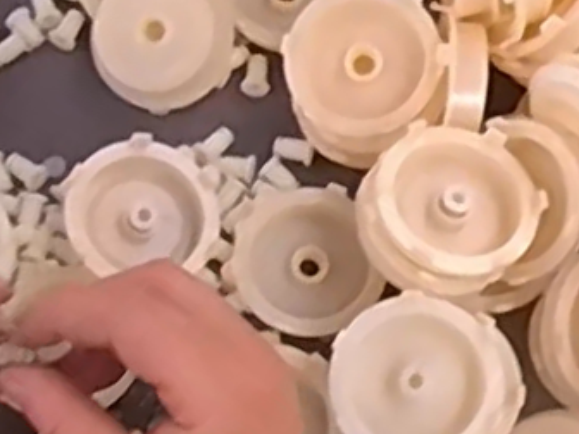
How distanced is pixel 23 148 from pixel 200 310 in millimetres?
169

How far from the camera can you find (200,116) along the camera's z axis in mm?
430

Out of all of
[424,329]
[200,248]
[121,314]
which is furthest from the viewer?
[200,248]

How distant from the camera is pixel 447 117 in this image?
38.8 cm

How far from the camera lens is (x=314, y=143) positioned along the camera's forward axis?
0.422 metres

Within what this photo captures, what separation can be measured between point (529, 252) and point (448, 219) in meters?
0.031

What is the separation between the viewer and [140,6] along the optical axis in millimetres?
422

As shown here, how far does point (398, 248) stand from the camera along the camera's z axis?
351mm

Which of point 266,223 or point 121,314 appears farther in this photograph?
point 266,223

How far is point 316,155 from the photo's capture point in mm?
426

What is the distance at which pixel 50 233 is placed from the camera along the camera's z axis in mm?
409

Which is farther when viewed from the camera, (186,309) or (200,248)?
(200,248)

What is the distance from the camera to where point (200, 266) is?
39.9 cm

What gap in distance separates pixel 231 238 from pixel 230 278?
0.016 m

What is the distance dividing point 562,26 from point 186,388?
7.80 inches

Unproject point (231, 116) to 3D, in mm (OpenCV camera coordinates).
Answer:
(-24, -42, 432)

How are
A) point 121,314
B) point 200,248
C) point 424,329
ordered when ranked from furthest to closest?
1. point 200,248
2. point 424,329
3. point 121,314

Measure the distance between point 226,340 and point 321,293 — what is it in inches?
4.85

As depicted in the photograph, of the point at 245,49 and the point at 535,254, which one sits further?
the point at 245,49

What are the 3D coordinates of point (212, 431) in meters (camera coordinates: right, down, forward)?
(-0.021, 0.058, 0.276)

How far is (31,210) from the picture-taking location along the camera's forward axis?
1.352 feet

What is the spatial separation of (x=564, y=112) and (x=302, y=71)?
0.101 meters

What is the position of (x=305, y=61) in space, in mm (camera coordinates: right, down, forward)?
(6, -60, 403)
